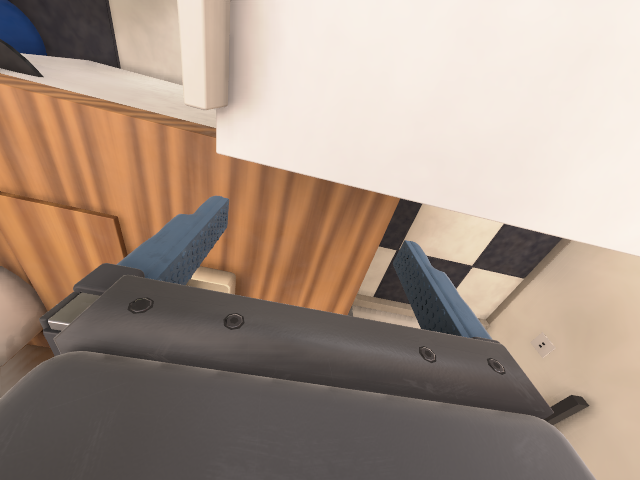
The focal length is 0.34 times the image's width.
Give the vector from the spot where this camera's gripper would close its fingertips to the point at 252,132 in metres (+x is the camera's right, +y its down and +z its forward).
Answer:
(-0.055, -0.087, 0.049)

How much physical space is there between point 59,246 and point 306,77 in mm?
589

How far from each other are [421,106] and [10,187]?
0.656 metres

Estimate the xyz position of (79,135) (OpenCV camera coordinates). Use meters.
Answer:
(-0.365, -0.159, 0.363)

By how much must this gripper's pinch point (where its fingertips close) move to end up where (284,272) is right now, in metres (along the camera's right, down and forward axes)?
(-0.072, 0.072, 0.343)

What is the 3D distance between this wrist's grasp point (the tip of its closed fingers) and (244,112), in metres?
0.123

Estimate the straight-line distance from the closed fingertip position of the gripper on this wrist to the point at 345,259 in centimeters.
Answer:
32.5

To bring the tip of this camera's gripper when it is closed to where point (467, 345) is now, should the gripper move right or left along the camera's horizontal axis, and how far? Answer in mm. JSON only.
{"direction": "right", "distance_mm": 45}

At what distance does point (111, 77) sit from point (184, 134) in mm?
777

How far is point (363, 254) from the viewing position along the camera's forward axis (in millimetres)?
463

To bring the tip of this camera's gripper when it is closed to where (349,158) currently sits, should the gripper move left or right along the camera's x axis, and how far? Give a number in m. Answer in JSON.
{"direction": "right", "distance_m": 0.028}

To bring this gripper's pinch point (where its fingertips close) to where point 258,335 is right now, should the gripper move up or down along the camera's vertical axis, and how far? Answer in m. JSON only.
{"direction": "down", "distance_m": 0.026}

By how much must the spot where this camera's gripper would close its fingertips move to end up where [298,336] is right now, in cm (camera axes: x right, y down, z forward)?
(-0.3, 2.8, -9.5)

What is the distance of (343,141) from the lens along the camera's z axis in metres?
0.203

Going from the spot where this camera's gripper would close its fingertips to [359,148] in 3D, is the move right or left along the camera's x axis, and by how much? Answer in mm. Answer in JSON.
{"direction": "right", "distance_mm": 36}

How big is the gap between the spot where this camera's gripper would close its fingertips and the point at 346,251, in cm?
31.3

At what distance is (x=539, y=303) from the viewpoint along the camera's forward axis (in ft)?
4.680

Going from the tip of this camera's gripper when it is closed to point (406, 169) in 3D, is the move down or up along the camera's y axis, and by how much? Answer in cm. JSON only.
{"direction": "up", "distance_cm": 5.9}

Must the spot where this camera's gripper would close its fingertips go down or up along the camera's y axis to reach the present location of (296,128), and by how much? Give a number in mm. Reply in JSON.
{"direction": "up", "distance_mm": 88}

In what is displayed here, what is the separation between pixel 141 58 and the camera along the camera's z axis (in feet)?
3.254
